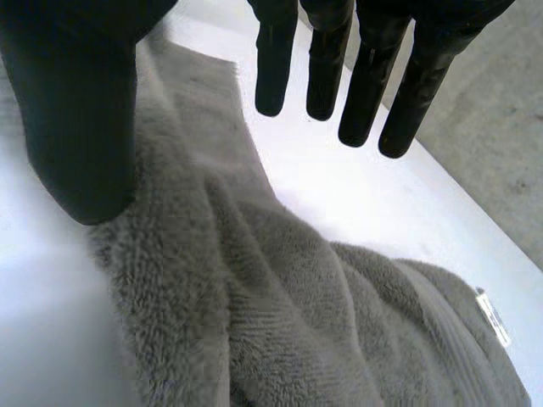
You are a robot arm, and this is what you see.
The spot at pixel (535, 230) sits 59 cm from the camera.
The 3D distance between the spot at pixel (535, 230) and the spot at pixel (383, 109) comes to 36 cm.
As far as I can tell, the spot at pixel (383, 109) is 72 cm from the camera.
